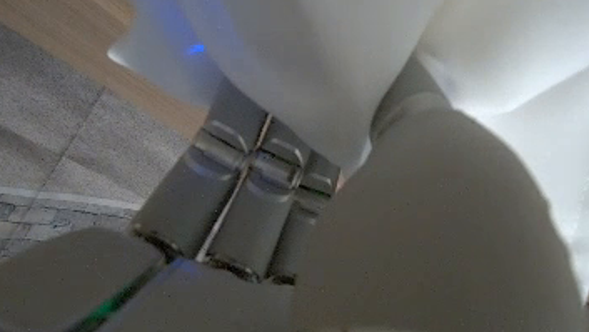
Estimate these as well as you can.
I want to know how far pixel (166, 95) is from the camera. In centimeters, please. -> 37.6
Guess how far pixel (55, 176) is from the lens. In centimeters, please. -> 43.2
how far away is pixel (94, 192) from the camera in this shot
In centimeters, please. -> 45.6
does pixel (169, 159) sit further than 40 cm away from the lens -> Yes.
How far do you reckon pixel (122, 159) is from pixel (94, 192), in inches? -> 1.8
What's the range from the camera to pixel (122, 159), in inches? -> 18.6
